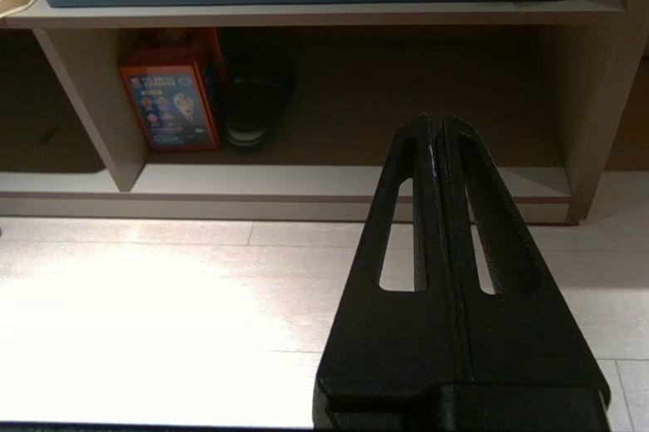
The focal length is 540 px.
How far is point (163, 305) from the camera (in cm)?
88.0
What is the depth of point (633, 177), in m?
1.03
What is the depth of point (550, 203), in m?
0.93
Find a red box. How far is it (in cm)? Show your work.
Position in the image: (173, 74)
Edge pixels: (129, 93), (223, 89)
Size in the image = √((223 - 129)² + (93 - 89)²) = 94 px
Real size ≈ 16.0 cm
Distance = focal length × real size / size in the image = 540 × 16.0 / 94 = 91.9 cm
